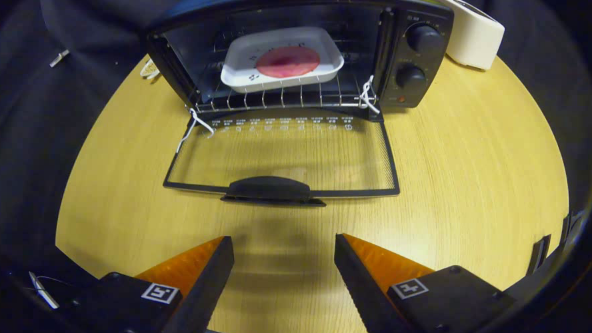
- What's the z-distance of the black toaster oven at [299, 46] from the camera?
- 0.254 m
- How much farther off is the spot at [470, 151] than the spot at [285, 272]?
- 0.035 m
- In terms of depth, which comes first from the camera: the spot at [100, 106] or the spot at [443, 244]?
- the spot at [443, 244]
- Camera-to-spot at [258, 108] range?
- 0.239 m
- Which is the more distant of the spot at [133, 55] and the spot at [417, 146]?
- the spot at [133, 55]
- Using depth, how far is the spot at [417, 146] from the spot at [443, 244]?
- 0.159 m
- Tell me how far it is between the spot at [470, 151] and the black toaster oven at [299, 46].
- 0.311 m
